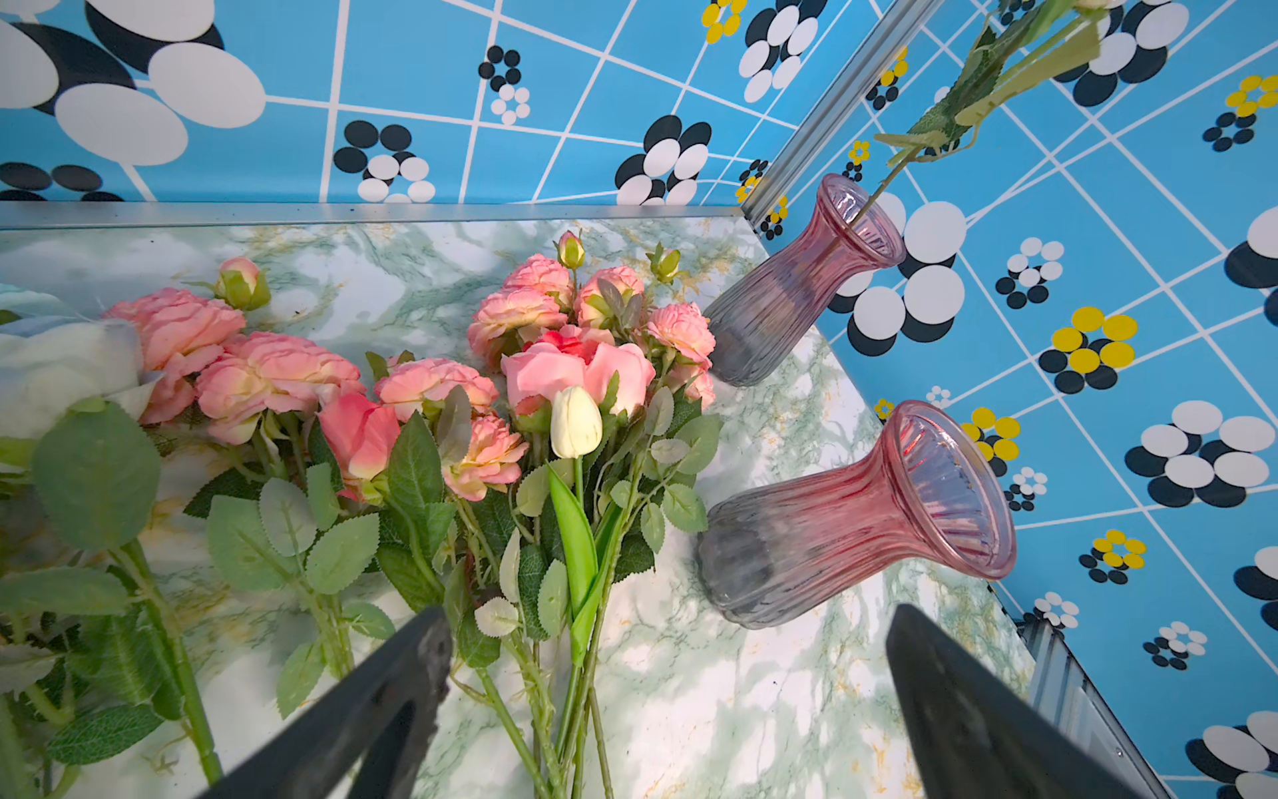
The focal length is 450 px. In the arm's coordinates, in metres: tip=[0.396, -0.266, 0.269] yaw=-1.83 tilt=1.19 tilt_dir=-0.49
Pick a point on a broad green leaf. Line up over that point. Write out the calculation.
Broad green leaf: pixel (339, 556)
Spot straight below the gripper: (452, 706)
Offset right in the picture ≈ -0.082 m
Offset up in the picture ≈ 0.059 m
Picture right, in the arm's axes = (cos(yaw), sin(yaw)) = (cos(-1.83), sin(-1.83)) = (-0.256, -0.967)
Picture up, in the arm's axes = (-sin(yaw), cos(yaw)) = (0.967, -0.256)
Move = offset right * picture right + offset up * picture up = -0.082 * (-0.256, -0.967) + 0.059 * (0.967, -0.256) = (0.078, 0.064) m
Target = tip + move = (0.396, -0.266) + (0.078, 0.064) = (0.474, -0.202) m
Distance to move = sqrt(0.078^2 + 0.064^2) = 0.101 m
Lined up before the move (within 0.02 m)? 0.101 >= 0.02, so no
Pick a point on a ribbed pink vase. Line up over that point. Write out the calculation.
Ribbed pink vase: pixel (796, 539)
Spot straight below the gripper: (452, 706)
Offset right in the picture ≈ 0.181 m
Offset up in the picture ≈ 0.087 m
Picture right, in the arm's axes = (cos(yaw), sin(yaw)) = (cos(-1.83), sin(-1.83)) = (-0.256, -0.967)
Picture up, in the arm's axes = (-sin(yaw), cos(yaw)) = (0.967, -0.256)
Move = offset right * picture right + offset up * picture up = 0.181 * (-0.256, -0.967) + 0.087 * (0.967, -0.256) = (0.038, -0.197) m
Target = tip + move = (0.396, -0.266) + (0.038, -0.197) = (0.434, -0.463) m
Distance to move = sqrt(0.038^2 + (-0.197)^2) = 0.201 m
Lined up before the move (within 0.02 m)? 0.201 >= 0.02, so no
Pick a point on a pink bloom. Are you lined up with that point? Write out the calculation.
Pink bloom: pixel (486, 470)
Spot straight below the gripper: (452, 706)
Offset right in the picture ≈ -0.020 m, ignoring height (the point only appears right of the landing spot because of the viewpoint)
Offset up in the picture ≈ 0.117 m
Picture right, in the arm's axes = (cos(yaw), sin(yaw)) = (cos(-1.83), sin(-1.83)) = (-0.256, -0.967)
Picture up, in the arm's axes = (-sin(yaw), cos(yaw)) = (0.967, -0.256)
Move = offset right * picture right + offset up * picture up = -0.020 * (-0.256, -0.967) + 0.117 * (0.967, -0.256) = (0.118, -0.011) m
Target = tip + move = (0.396, -0.266) + (0.118, -0.011) = (0.514, -0.277) m
Distance to move = sqrt(0.118^2 + (-0.011)^2) = 0.119 m
Lined up (within 0.02 m)? 0.119 >= 0.02, so no
